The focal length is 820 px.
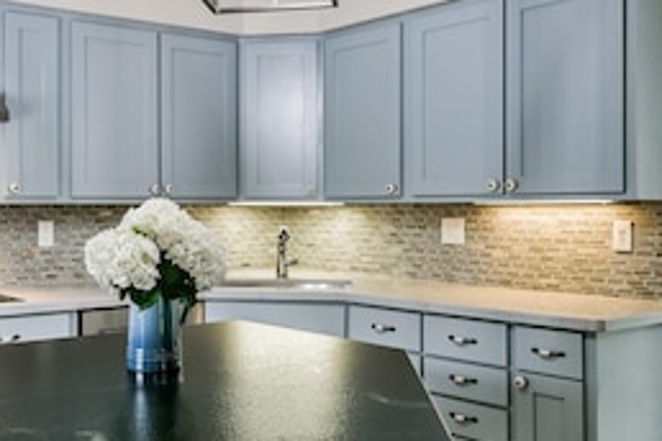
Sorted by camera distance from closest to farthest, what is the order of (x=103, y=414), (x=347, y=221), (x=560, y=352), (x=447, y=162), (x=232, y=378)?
1. (x=103, y=414)
2. (x=232, y=378)
3. (x=560, y=352)
4. (x=447, y=162)
5. (x=347, y=221)

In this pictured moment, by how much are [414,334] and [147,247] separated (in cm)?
201

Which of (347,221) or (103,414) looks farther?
(347,221)

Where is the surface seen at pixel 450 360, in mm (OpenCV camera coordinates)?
(440, 545, 3388)

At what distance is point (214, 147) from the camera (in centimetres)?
416

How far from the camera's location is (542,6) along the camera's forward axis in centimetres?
346

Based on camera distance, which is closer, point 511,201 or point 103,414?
point 103,414

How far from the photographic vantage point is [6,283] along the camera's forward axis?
145 inches

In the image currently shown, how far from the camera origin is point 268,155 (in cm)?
430

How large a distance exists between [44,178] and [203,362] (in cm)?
187

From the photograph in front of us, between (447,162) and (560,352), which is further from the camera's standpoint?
(447,162)

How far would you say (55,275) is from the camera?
386 cm

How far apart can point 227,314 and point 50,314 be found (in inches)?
32.6

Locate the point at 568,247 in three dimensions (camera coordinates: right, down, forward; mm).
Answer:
(974, 110, 3771)

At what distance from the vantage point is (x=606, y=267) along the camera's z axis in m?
3.66

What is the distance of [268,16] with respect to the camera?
4.37 m

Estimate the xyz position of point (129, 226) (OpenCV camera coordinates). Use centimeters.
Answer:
(-43, 1, 172)

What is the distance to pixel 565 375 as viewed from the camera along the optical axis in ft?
9.98

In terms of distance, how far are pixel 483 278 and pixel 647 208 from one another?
2.64 ft

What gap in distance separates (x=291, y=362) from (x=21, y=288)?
214 cm

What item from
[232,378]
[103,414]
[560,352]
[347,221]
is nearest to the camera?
[103,414]

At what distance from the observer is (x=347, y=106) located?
4.18 metres

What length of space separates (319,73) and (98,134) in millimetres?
1236
